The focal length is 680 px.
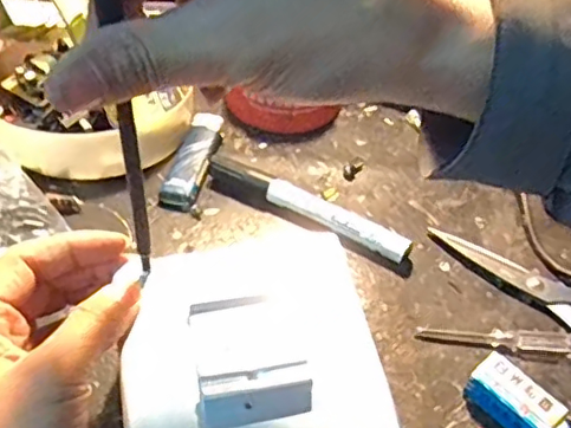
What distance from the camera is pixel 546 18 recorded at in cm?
20.7

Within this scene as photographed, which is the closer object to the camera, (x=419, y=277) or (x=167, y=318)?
(x=167, y=318)

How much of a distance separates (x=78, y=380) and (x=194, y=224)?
0.187m

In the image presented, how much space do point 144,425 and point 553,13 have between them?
0.667ft

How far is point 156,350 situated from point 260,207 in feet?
0.557

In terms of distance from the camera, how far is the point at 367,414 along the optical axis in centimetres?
26.4

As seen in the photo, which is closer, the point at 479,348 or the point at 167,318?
the point at 167,318

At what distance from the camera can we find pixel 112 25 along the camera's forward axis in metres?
0.206

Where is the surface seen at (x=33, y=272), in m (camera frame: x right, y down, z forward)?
(-0.106, 0.025, 0.285)

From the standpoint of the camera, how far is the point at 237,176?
0.442 m

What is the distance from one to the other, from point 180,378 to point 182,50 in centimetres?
13.5

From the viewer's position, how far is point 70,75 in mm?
199

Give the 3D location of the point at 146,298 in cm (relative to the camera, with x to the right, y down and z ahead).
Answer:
(-6.1, 3.7, 29.5)

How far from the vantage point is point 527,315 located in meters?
0.397

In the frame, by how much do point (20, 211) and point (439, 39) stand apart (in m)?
0.285

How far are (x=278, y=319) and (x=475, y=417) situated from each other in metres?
0.136

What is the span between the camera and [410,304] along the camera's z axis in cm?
39.5

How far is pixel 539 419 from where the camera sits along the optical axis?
0.332m

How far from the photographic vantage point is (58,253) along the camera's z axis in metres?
0.289

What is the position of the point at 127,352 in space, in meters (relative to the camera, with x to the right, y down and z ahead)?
(-0.066, 0.058, 0.279)
